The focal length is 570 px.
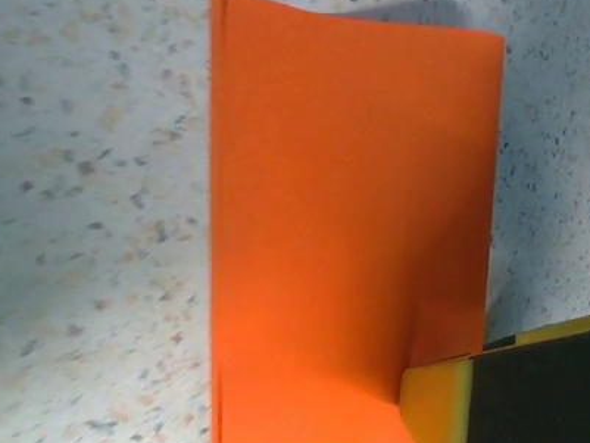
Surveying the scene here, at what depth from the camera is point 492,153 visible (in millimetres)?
194

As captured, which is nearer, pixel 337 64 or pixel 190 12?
pixel 190 12

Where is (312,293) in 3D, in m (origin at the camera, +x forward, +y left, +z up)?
(0.153, -0.005, -0.019)

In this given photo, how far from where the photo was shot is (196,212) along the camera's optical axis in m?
0.133

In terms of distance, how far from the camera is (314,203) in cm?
15.1

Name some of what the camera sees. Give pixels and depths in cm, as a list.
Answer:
- paper [352,199]: 15.8 cm

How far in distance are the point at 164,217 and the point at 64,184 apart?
0.022 metres

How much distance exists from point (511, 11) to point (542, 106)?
0.133 ft

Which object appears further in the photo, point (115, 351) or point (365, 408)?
point (365, 408)

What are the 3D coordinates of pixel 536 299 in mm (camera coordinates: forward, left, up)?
(237, -102, -33)

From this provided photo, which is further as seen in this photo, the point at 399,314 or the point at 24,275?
the point at 399,314

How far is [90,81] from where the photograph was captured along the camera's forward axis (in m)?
0.116

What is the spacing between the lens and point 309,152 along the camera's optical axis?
0.150 m

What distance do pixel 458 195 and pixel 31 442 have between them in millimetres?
139

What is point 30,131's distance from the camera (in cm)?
10.9

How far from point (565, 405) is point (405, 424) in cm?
5.4

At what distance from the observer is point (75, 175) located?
4.53 inches

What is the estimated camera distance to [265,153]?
0.142 m
